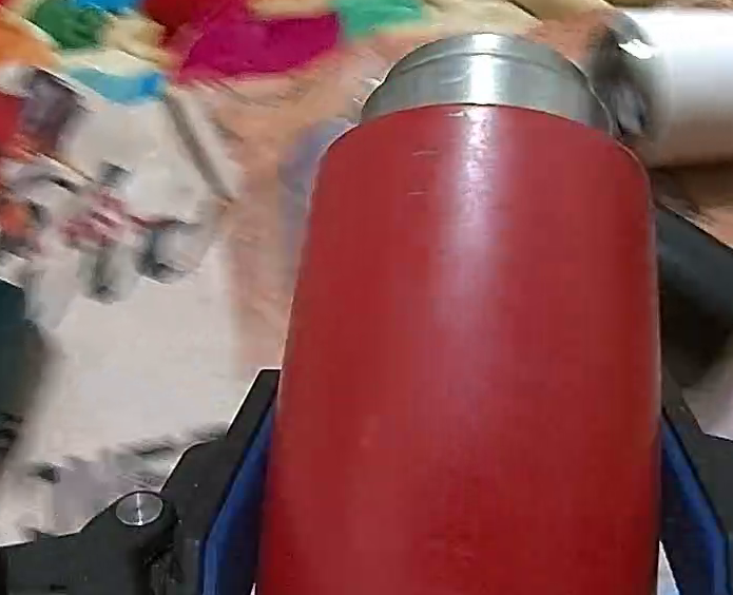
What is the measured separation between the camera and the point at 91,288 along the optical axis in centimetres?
32.4

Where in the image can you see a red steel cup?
[465, 487]

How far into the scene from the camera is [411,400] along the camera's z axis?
2.94 inches

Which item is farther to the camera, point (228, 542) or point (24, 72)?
point (24, 72)

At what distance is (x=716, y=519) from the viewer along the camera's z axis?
0.071m

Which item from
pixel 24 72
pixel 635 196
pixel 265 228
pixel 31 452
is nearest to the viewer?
pixel 635 196

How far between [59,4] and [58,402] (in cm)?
51.4

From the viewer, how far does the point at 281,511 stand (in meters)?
0.082

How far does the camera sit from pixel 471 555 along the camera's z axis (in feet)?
0.223

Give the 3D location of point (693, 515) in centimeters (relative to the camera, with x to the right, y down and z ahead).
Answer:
(4.2, 3.0, 7.5)

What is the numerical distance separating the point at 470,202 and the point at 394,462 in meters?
0.033

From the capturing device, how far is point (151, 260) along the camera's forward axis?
329mm

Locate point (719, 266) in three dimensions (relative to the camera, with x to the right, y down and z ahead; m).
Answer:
(0.144, -0.010, 0.238)

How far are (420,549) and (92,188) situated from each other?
16.44 inches

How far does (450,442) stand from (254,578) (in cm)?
3.8

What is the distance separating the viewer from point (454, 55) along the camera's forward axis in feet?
0.304

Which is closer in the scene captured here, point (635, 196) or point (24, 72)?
point (635, 196)

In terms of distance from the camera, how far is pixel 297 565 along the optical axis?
0.077 metres
